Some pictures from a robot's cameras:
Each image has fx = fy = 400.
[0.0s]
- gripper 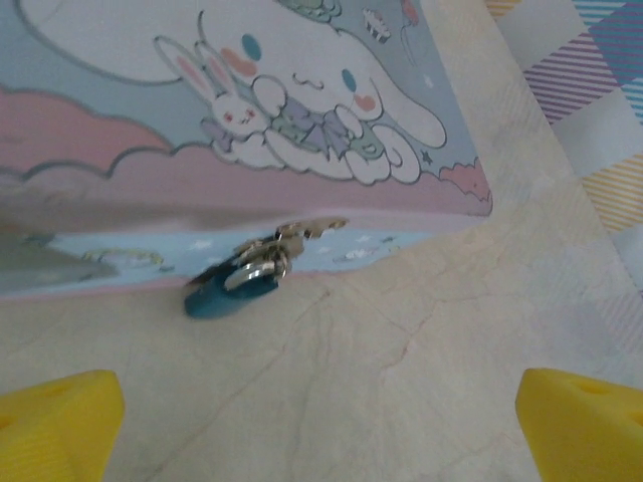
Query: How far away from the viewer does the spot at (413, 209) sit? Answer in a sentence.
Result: The distance from the camera to the spot at (413, 209) is 118 millimeters.
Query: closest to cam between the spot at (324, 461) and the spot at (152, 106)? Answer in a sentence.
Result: Looking at the spot at (324, 461) and the spot at (152, 106), what sits nearer the lens is the spot at (152, 106).
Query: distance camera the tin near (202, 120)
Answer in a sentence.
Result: In camera coordinates, the tin near (202, 120) has a depth of 82 millimeters.
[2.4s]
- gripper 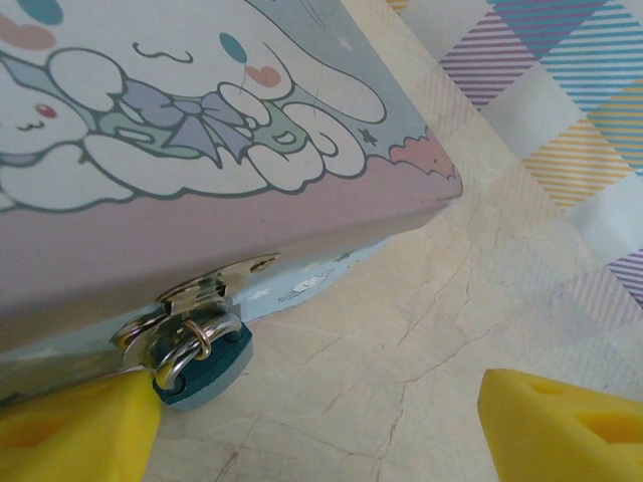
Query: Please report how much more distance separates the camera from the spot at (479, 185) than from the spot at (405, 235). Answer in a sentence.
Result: The camera's distance to the spot at (479, 185) is greater than its distance to the spot at (405, 235) by 118 millimeters.
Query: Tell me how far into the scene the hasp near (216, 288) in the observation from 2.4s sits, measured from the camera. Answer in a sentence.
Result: The hasp near (216, 288) in the observation from 2.4s is at a depth of 75 millimeters.
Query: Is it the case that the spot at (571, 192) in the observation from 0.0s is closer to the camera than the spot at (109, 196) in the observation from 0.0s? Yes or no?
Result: No.
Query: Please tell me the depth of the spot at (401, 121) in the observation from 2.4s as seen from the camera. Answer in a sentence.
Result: The camera sees the spot at (401, 121) in the observation from 2.4s at a depth of 112 millimeters.
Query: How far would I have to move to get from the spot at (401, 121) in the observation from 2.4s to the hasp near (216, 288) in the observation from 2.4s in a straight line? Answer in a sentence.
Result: The distance separating the spot at (401, 121) in the observation from 2.4s and the hasp near (216, 288) in the observation from 2.4s is roughly 72 millimeters.
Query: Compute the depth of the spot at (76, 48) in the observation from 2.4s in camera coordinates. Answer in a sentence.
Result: Relative to the camera, the spot at (76, 48) in the observation from 2.4s sits at a depth of 63 millimeters.
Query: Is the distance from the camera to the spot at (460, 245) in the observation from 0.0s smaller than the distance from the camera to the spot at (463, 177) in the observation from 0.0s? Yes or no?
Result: No.
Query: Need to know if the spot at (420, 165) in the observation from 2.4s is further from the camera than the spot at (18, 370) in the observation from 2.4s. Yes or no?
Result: Yes.
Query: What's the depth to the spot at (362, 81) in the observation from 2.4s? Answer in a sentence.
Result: The photo places the spot at (362, 81) in the observation from 2.4s at a depth of 111 millimeters.
